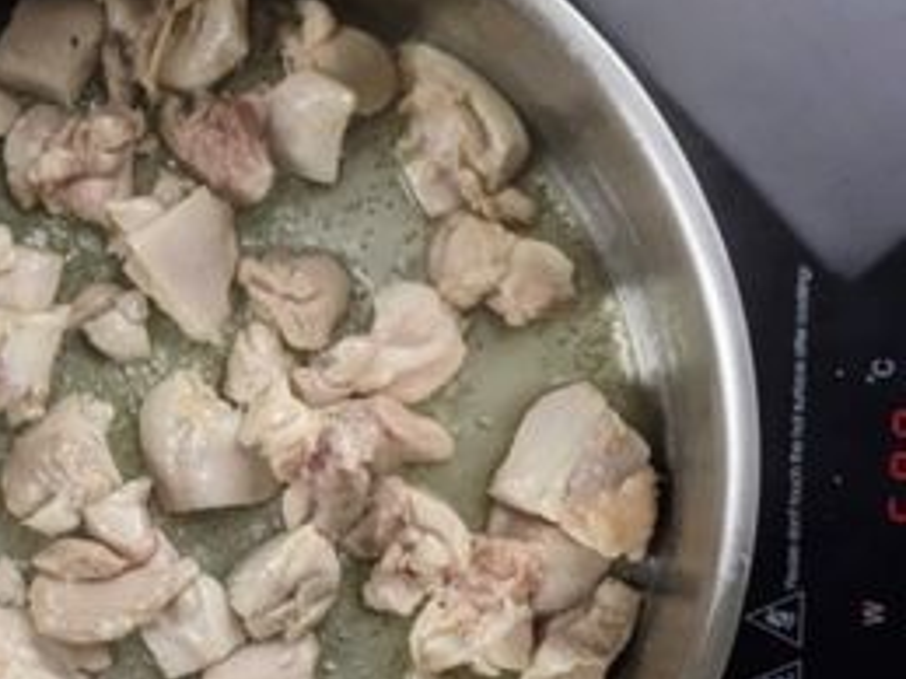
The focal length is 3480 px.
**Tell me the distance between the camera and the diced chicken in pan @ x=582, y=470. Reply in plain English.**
Maybe 33.9 inches.

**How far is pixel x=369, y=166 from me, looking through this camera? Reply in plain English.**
It's 35.0 inches away.

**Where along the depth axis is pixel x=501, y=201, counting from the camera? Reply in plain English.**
I'd say 34.6 inches.

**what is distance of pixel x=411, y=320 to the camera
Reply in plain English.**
34.3 inches from the camera.

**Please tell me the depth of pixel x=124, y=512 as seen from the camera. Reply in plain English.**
I'd say 34.4 inches.

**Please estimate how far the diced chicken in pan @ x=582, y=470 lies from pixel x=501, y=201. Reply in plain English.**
They're about 2.9 inches apart.

